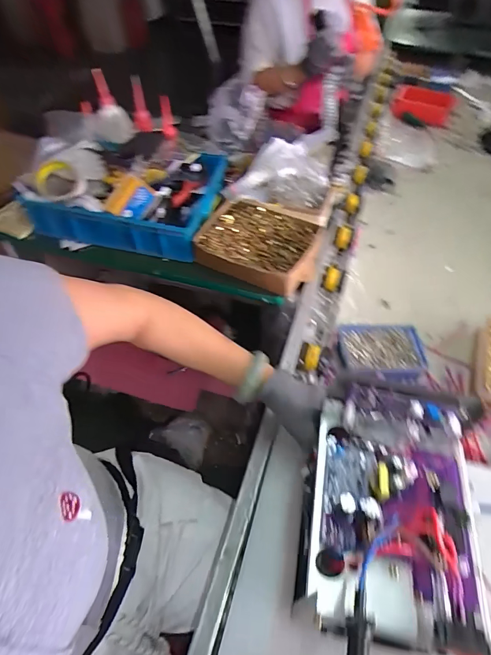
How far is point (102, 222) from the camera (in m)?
0.79
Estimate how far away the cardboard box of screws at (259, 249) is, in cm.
77.1
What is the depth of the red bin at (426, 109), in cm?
143.2
